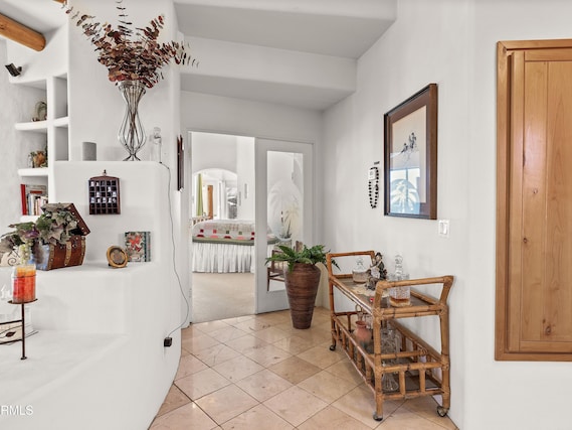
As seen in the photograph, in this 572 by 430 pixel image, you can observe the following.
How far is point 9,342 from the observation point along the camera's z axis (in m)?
1.50

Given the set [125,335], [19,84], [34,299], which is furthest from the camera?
[19,84]

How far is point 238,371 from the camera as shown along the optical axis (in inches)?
101

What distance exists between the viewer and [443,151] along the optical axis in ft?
6.82

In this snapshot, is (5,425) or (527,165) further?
(527,165)

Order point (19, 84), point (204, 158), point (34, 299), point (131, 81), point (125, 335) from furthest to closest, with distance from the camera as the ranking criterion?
1. point (204, 158)
2. point (19, 84)
3. point (131, 81)
4. point (125, 335)
5. point (34, 299)

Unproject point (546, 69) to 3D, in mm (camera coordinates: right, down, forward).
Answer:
(1427, -794, 1794)

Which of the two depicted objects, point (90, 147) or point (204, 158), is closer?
point (90, 147)

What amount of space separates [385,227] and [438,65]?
1301mm

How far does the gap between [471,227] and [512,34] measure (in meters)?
1.09

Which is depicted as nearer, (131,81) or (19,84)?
(131,81)

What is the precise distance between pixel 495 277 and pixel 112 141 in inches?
102

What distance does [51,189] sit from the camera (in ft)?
8.79

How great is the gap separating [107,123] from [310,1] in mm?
1821

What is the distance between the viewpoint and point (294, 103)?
394 cm

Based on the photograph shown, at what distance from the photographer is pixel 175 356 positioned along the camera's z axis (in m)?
2.52

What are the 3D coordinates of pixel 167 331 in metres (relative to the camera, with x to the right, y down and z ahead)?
(-0.85, 0.84, 2.31)

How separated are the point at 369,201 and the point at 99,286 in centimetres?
234

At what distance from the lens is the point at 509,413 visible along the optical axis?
1.84 meters

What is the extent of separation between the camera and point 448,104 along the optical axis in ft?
6.63

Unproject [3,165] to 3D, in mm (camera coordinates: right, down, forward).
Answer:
(-2620, -457, 2976)

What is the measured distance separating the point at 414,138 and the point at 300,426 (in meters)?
2.05

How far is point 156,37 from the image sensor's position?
2.06m
